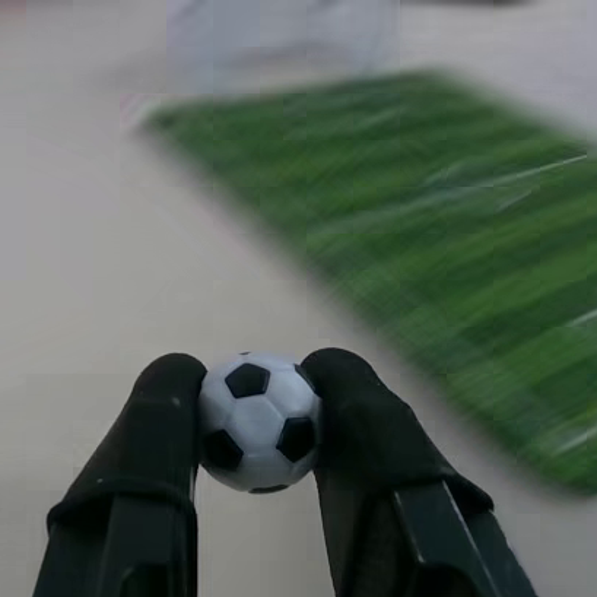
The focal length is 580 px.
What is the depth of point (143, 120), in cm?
29.6
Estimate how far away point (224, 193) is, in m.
0.24
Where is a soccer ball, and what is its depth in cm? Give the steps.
Pixel: (260, 402)
Endpoints: (260, 353), (260, 492)
Span in pixels = 492 - 353 = 139 px
Real span ≈ 2.0 cm
Distance = focal length * real span / span in pixels = 580 * 2.0 / 139 = 8.3 cm
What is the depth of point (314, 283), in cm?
19.8
